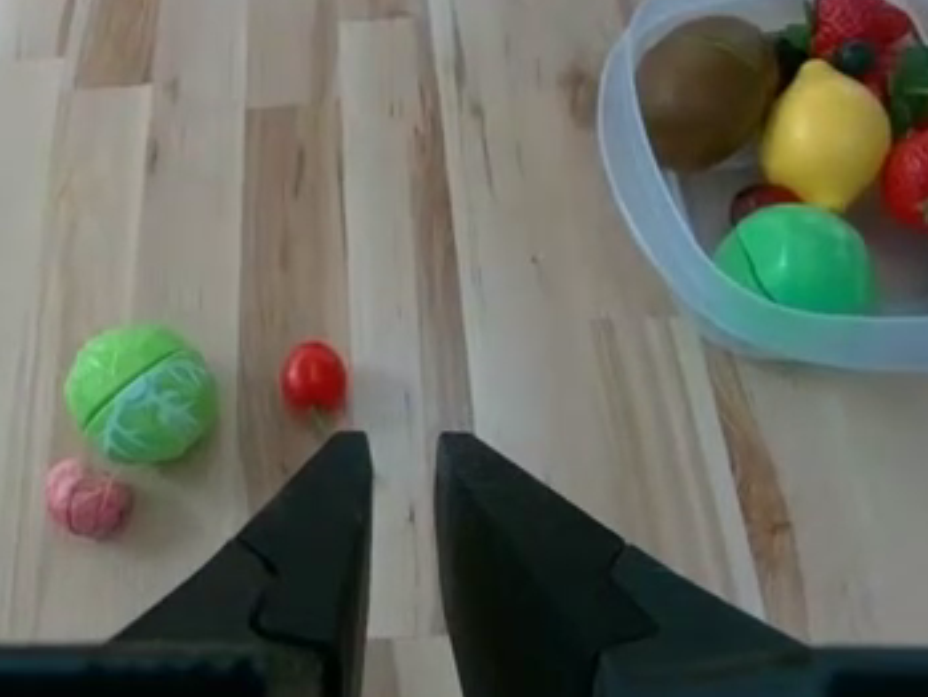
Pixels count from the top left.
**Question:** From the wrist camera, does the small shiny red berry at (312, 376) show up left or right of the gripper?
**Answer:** Left.

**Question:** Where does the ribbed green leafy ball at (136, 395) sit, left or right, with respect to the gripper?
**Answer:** Left.

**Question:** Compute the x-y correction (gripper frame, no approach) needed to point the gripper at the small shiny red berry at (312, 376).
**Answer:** 2.0 cm to the left, then 6.3 cm down.

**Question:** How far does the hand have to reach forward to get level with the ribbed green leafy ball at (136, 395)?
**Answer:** Around 15.8 cm.

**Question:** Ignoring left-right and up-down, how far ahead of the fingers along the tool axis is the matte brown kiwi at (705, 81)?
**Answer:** Around 23.0 cm.

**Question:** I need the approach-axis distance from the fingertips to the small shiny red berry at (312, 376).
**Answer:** Around 18.0 cm.

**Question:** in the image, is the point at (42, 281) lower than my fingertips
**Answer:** No.

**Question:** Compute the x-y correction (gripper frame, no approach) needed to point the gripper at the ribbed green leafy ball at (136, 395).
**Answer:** 7.6 cm to the left, then 6.0 cm down.

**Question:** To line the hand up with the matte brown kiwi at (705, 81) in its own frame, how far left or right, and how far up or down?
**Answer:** 12.3 cm to the right, then 3.3 cm up.

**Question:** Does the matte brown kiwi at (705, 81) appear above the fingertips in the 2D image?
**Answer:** Yes.

